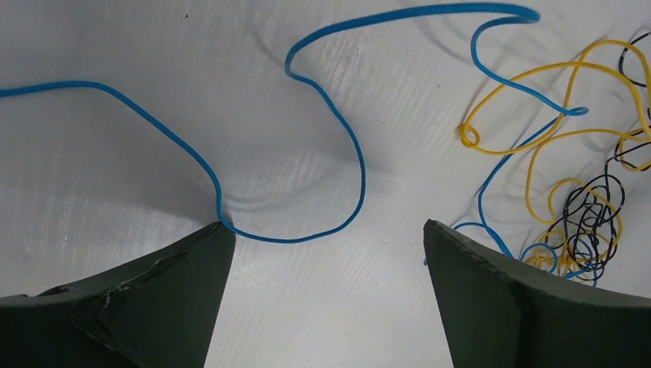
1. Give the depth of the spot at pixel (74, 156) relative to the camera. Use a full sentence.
The spot at pixel (74, 156) is at a depth of 11.1 centimetres.
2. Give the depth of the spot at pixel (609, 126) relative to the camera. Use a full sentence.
The spot at pixel (609, 126) is at a depth of 20.6 centimetres.
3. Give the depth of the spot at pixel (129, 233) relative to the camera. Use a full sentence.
The spot at pixel (129, 233) is at a depth of 13.3 centimetres.
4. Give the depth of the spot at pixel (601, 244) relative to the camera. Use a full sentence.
The spot at pixel (601, 244) is at a depth of 29.5 centimetres.
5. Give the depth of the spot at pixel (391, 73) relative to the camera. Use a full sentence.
The spot at pixel (391, 73) is at a depth of 13.6 centimetres.
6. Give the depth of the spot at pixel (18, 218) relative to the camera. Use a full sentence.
The spot at pixel (18, 218) is at a depth of 11.6 centimetres.
